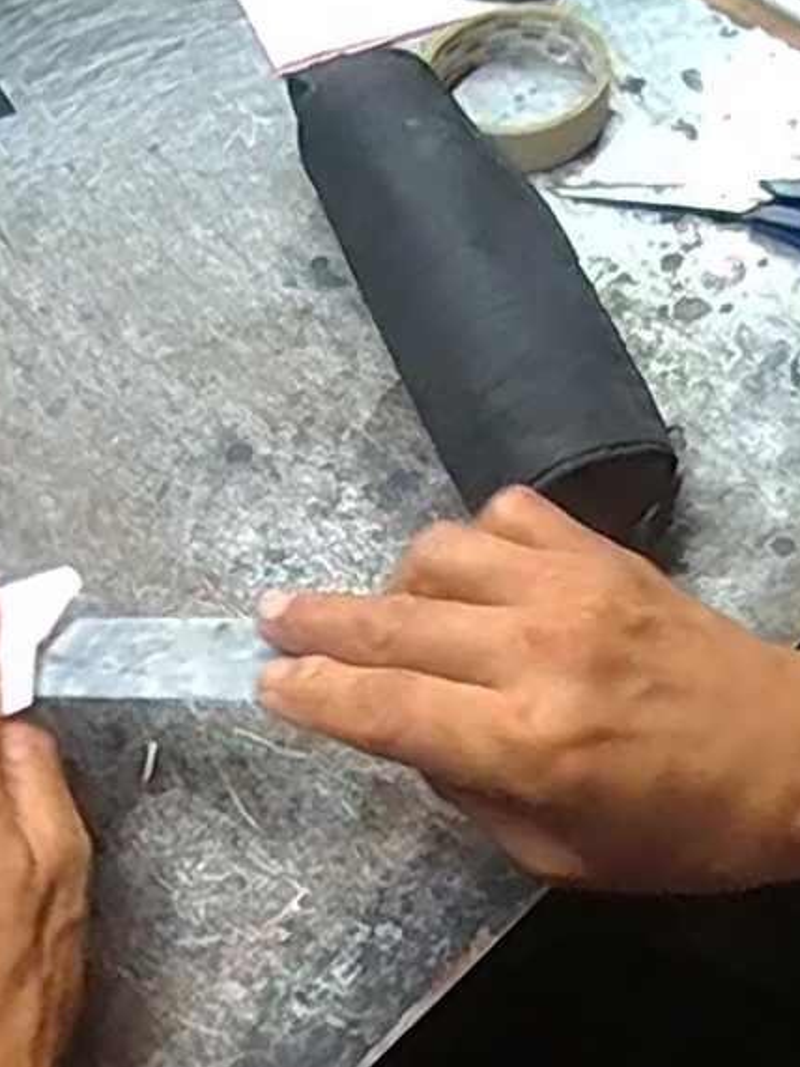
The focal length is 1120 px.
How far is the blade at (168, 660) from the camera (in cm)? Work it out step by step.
Opposite edges: (41, 654), (270, 660)
Actual size ≈ 6.7 cm
Apparent size = √((270 - 41)² + (660 - 654)²) = 229 px
Depth = focal length · actual size / apparent size = 1120 · 6.7 / 229 = 32.8 cm
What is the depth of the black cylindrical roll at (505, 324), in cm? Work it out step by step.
Opposite edges: (375, 49), (622, 543)
Actual size ≈ 20.8 cm
Apparent size = √((622 - 375)² + (543 - 49)²) = 552 px
Depth = focal length · actual size / apparent size = 1120 · 20.8 / 552 = 42.2 cm
